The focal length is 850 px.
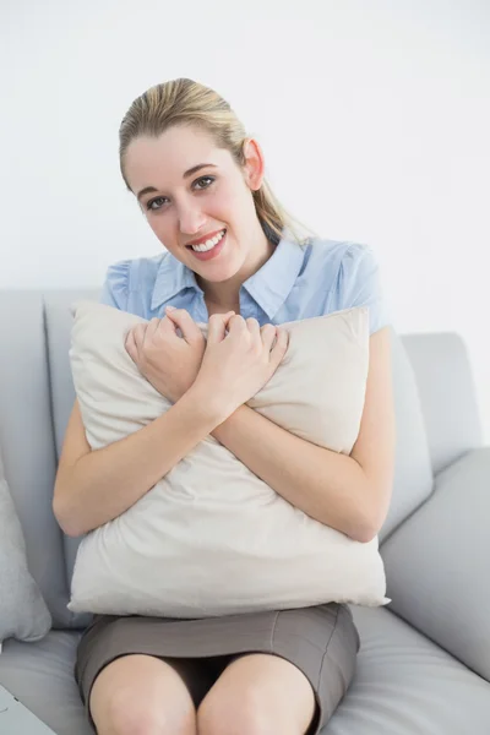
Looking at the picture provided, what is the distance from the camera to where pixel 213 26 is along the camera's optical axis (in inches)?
71.7

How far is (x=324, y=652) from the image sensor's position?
1127mm

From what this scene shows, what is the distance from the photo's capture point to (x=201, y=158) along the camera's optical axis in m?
1.26

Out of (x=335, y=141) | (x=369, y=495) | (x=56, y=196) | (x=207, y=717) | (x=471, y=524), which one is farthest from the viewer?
(x=335, y=141)

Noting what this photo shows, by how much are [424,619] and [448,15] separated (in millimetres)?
1460

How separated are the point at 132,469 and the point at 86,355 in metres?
0.20

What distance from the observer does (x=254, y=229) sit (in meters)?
1.39

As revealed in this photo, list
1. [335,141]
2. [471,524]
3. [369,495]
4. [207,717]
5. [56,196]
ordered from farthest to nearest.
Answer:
[335,141]
[56,196]
[471,524]
[369,495]
[207,717]

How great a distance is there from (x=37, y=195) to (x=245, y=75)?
55cm

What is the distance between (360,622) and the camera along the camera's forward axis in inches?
57.6

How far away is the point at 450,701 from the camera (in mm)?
1154

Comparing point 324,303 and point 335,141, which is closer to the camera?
point 324,303

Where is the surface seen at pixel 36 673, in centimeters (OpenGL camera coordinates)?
(-31, -45, -125)

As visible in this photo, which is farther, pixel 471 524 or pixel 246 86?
pixel 246 86

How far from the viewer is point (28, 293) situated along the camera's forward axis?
61.2 inches

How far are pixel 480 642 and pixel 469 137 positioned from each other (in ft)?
4.39

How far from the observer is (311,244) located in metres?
1.44

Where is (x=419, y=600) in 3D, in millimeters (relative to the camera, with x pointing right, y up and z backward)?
(293, -392, -1421)

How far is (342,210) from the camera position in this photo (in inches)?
80.0

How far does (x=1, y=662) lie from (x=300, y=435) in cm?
57

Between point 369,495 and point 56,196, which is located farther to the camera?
point 56,196

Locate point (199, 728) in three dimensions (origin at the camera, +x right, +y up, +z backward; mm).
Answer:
(-54, -427, -1002)

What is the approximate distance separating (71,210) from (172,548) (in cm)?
85
